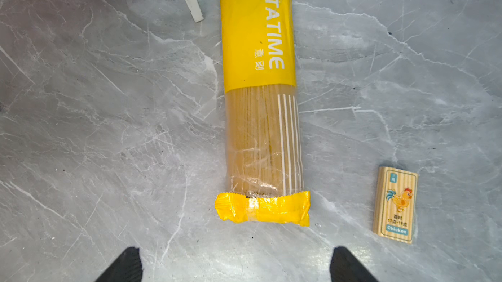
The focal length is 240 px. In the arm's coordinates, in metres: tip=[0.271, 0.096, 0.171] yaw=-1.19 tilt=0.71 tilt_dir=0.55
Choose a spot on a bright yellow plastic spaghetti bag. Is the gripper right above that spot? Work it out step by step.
Bright yellow plastic spaghetti bag: pixel (268, 197)
Spot straight below the gripper: (256, 214)
Gap right in the image ≈ 0.011 m
Gap up in the image ≈ 0.015 m
Image right, in the arm's axes = (cos(yaw), sin(yaw)) = (cos(-1.19), sin(-1.19)) = (0.372, -0.928)
Image up, in the arm's axes = (-sin(yaw), cos(yaw)) = (0.928, 0.372)
Move = gap right × image right + gap up × image up = 0.011 × (0.372, -0.928) + 0.015 × (0.928, 0.372) = (0.018, -0.005) m
New position = tip + move = (0.271, 0.096) + (0.018, -0.005) = (0.289, 0.091) m
Distance to move = √(0.018² + (-0.005)²) = 0.019 m
Lined up (within 0.02 m)? 0.019 < 0.02, so yes
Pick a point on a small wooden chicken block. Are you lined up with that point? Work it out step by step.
Small wooden chicken block: pixel (395, 197)
Spot straight below the gripper: (256, 214)
Gap right in the image ≈ 0.128 m
Gap up in the image ≈ 0.013 m
Image right, in the arm's axes = (cos(yaw), sin(yaw)) = (cos(-1.19), sin(-1.19)) = (0.372, -0.928)
Image up, in the arm's axes = (-sin(yaw), cos(yaw)) = (0.928, 0.372)
Move = gap right × image right + gap up × image up = 0.128 × (0.372, -0.928) + 0.013 × (0.928, 0.372) = (0.060, -0.114) m
New position = tip + move = (0.271, 0.096) + (0.060, -0.114) = (0.331, -0.018) m
Distance to move = √(0.060² + (-0.114)²) = 0.129 m
Lined up (within 0.02 m)? 0.129 ≥ 0.02, so no
